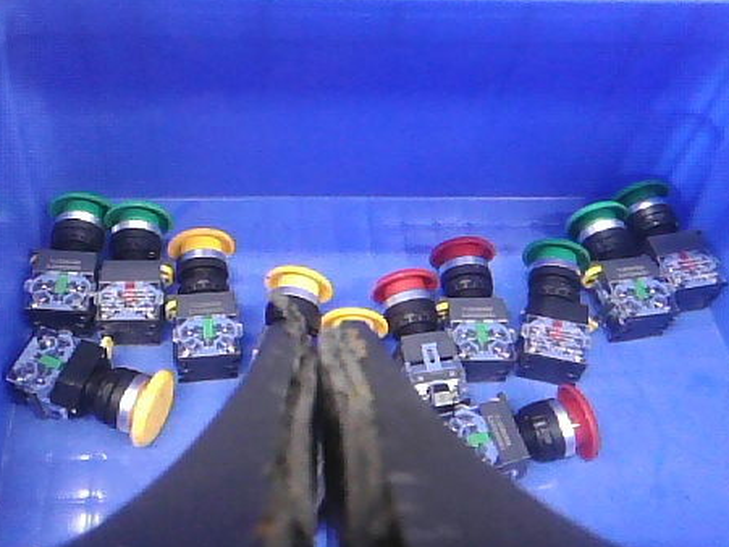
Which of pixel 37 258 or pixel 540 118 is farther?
pixel 540 118

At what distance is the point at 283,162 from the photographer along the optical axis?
18.76 inches

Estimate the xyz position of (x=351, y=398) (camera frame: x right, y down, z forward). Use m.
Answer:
(-0.002, 0.014, 0.094)

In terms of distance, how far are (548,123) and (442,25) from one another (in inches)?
4.13

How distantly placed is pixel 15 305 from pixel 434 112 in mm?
252

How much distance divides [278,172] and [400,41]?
119mm

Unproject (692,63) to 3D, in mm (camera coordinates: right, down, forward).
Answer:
(183, -117, 449)

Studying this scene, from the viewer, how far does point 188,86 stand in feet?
1.376

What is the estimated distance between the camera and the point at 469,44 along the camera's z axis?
0.418m

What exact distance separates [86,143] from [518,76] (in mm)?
248

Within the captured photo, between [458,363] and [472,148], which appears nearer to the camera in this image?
[458,363]

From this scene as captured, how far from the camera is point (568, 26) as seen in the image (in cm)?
41.7

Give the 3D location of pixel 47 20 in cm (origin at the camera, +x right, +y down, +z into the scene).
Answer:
(-15.6, -12.5, 37.5)

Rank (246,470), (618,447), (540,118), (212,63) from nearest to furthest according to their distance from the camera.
(246,470) < (212,63) < (618,447) < (540,118)

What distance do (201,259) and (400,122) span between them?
0.140m

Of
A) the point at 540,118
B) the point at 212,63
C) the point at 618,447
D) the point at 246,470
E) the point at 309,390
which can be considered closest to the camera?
the point at 246,470

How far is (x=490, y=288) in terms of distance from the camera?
0.456 metres

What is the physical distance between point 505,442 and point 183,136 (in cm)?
24.0

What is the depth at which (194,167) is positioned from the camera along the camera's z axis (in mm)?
472

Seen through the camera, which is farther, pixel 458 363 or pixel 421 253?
pixel 421 253

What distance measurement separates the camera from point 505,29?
16.25 inches

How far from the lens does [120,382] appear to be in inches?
15.38

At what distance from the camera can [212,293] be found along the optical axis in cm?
42.8
